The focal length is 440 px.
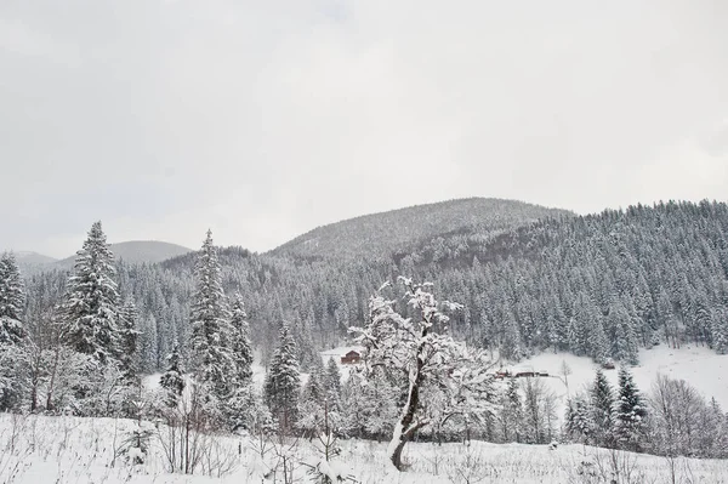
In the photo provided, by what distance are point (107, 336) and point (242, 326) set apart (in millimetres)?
11360

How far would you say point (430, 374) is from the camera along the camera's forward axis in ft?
49.4

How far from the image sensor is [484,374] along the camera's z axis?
15383 mm

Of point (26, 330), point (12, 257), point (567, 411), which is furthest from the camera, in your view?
point (567, 411)

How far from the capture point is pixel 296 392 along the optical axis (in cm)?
4281

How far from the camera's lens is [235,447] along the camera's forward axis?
633 inches

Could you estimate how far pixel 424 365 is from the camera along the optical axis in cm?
1505

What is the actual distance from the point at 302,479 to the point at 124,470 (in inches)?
128

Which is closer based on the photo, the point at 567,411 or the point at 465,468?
the point at 465,468

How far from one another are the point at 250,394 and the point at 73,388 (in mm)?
11209

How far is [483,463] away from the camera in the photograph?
17.0 metres

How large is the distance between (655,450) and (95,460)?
151 ft

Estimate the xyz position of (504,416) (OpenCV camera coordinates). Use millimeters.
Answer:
(17985, 22422, 56656)

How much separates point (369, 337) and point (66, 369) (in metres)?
16.4

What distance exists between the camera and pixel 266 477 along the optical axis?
8.41 m

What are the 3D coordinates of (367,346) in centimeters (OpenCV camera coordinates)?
(11, 377, 1593)

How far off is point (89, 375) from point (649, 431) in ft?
158

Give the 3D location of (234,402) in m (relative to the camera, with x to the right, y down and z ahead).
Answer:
(-9.19, 11.39, 31.41)

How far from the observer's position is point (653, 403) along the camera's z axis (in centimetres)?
5503

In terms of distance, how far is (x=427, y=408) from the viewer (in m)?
14.9

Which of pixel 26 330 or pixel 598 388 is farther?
pixel 598 388

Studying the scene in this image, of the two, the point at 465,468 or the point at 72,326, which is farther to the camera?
the point at 72,326

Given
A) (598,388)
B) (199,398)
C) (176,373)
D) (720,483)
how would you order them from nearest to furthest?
(199,398) < (720,483) < (176,373) < (598,388)
